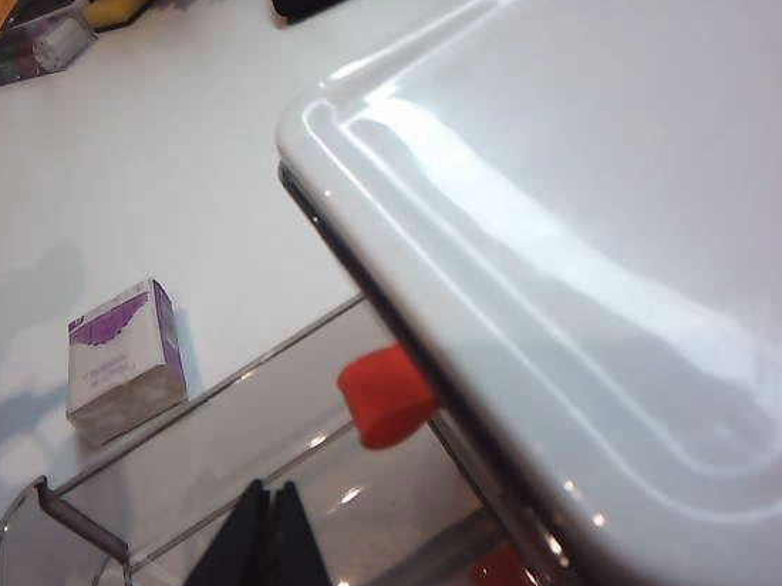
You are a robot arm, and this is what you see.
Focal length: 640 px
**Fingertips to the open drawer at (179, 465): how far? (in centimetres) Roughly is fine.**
22 centimeters

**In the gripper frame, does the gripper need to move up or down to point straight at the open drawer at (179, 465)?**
down

